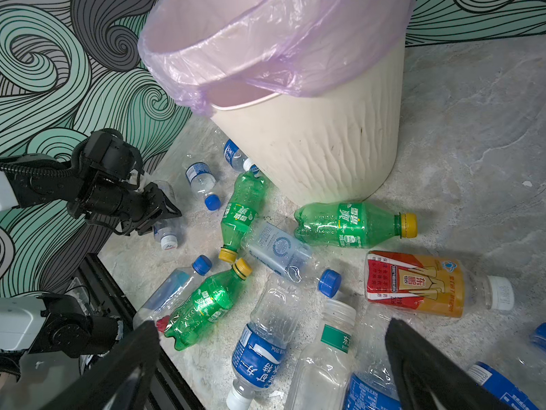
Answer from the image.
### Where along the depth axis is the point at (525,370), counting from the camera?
23.0 cm

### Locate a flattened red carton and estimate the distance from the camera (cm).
not in view

